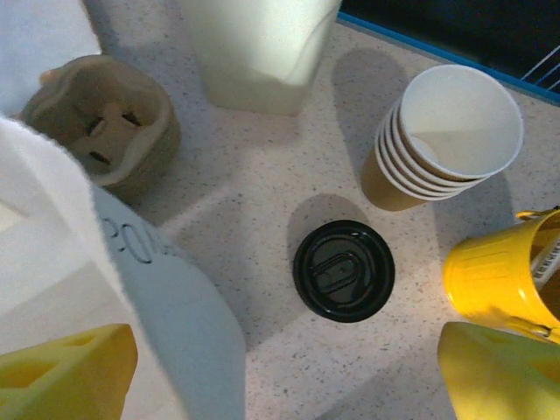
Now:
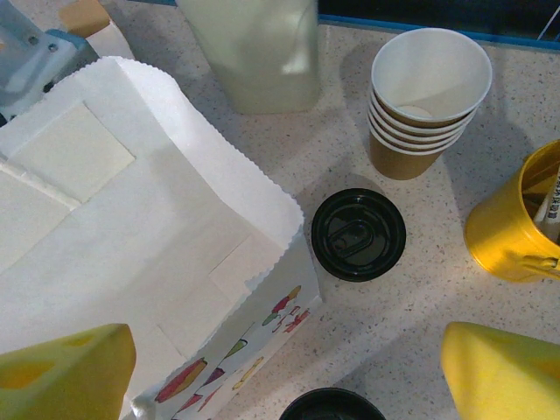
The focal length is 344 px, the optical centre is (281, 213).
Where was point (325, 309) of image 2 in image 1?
[300, 345]
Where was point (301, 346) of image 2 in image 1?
[270, 385]
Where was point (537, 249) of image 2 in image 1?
[529, 313]
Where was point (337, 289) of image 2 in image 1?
[313, 323]
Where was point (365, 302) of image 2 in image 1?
[341, 339]
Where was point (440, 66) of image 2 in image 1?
[463, 107]
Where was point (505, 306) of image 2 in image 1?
hidden
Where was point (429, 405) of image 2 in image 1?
out of view
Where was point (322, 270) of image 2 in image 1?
[299, 303]
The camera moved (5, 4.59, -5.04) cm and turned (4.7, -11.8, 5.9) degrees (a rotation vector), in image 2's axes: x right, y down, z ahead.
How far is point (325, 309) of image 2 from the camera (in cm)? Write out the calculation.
Same point in image 1: (300, 345)
Lens distortion: small
Corrected for the turn = (300, 345) rotated by (-4.7, 11.8, -5.9) degrees = (391, 378)
Shift in y = 378 - 309 = 69 px
Pixels from centre = 378 - 213 = 165 px
Depth = (focal length * move down - pixels from centre * move ahead) / shift = (344 * 4.59 - 165 * (-5.04)) / 69 = (1578.96 - (-831.6)) / 69 = 2410.56 / 69 = 34.9 cm
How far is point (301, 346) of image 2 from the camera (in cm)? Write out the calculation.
Same point in image 1: (270, 385)
Lens distortion: small
Corrected for the turn = (270, 385) rotated by (-4.7, 11.8, -5.9) degrees = (363, 422)
Shift in y = 422 - 346 = 76 px
Pixels from centre = 422 - 213 = 209 px
Depth = (focal length * move down - pixels from centre * move ahead) / shift = (344 * 4.59 - 209 * (-5.04)) / 76 = (1578.96 - (-1053.36)) / 76 = 2632.32 / 76 = 34.6 cm
